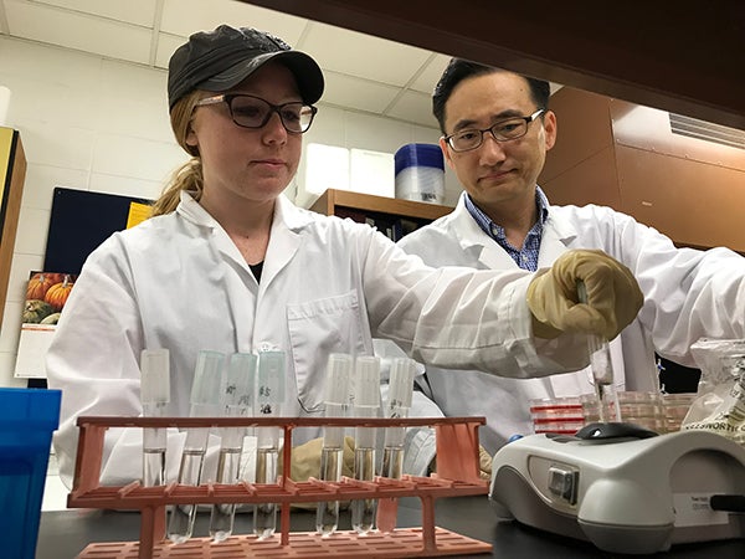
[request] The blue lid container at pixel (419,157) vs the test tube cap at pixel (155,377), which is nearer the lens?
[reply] the test tube cap
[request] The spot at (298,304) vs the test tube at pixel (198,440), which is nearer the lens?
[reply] the test tube at pixel (198,440)
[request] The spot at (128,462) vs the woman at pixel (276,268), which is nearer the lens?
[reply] the spot at (128,462)
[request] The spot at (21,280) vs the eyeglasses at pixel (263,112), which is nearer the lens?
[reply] the eyeglasses at pixel (263,112)
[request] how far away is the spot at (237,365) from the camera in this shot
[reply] approximately 28.0 inches
